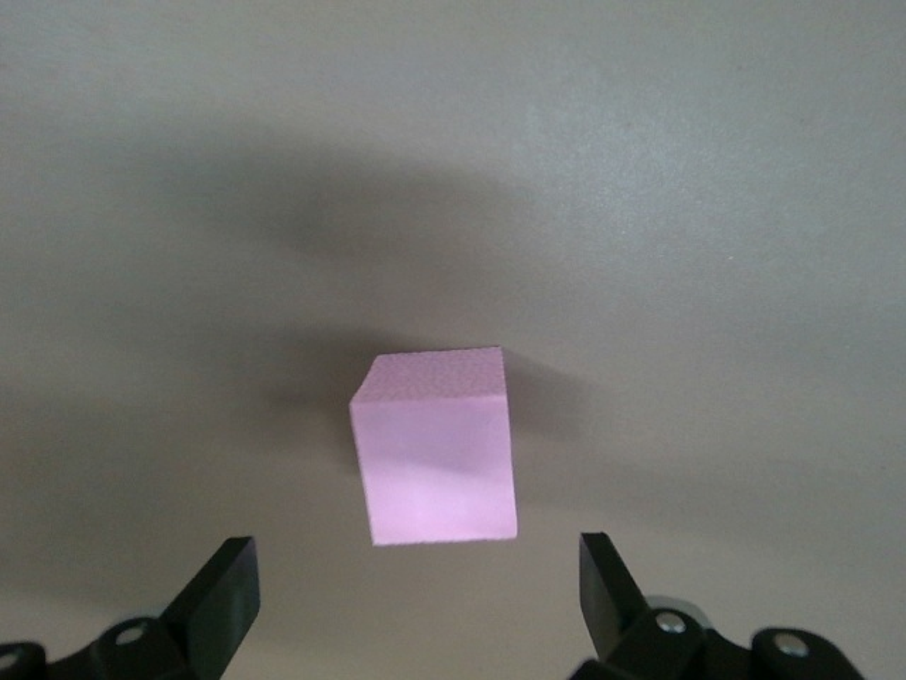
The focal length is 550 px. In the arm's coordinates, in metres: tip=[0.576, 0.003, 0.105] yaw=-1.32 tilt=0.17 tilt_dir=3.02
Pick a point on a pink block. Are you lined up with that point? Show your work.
Pink block: pixel (429, 410)
Where the gripper would land: (435, 461)
Offset right in the image ≈ -0.002 m
Offset up in the image ≈ 0.022 m
Image right, in the arm's axes = (cos(yaw), sin(yaw)) = (cos(-1.32), sin(-1.32)) = (0.248, -0.969)
Image up, in the arm's axes = (-sin(yaw), cos(yaw)) = (0.969, 0.248)
Move = offset right * image right + offset up * image up = -0.002 * (0.248, -0.969) + 0.022 * (0.969, 0.248) = (0.021, 0.007) m
Target = tip + move = (0.576, 0.003) + (0.021, 0.007) = (0.597, 0.010) m
Length of the move = sqrt(0.021^2 + 0.007^2) = 0.022 m
Lined up (within 0.02 m)? 0.022 >= 0.02, so no
